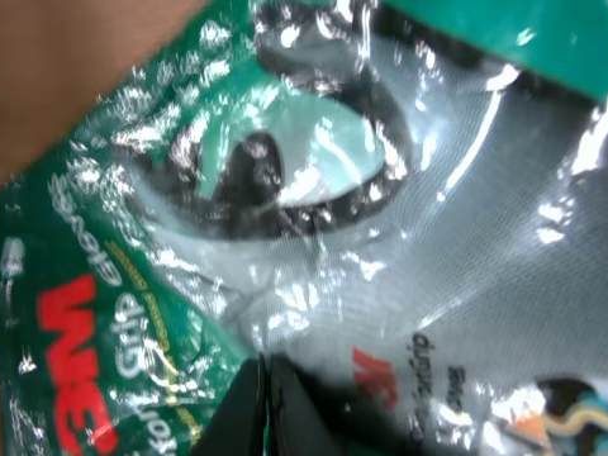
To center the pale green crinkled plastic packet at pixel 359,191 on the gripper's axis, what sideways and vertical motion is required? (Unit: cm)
right: 2.1, up: 3.9

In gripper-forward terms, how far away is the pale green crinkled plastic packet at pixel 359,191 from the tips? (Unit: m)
0.018

